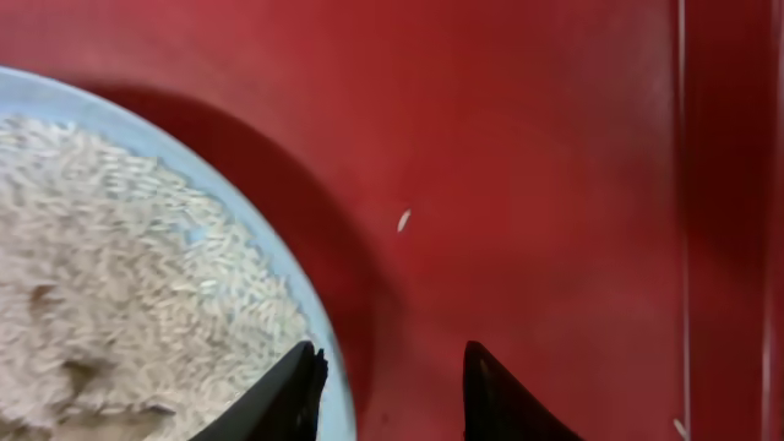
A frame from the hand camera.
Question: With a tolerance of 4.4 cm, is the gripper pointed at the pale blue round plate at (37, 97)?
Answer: no

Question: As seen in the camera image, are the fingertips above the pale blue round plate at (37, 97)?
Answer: No.

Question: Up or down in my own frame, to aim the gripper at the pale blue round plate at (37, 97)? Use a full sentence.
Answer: To aim directly at the pale blue round plate at (37, 97), the end effector must shift, in its own frame, up.

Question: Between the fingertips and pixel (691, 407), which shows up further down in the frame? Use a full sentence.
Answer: In the frame, pixel (691, 407) appears further down.

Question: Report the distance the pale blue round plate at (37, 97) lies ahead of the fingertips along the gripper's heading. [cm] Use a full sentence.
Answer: The fingertips would come level with the pale blue round plate at (37, 97) after a forward move of 3 cm.

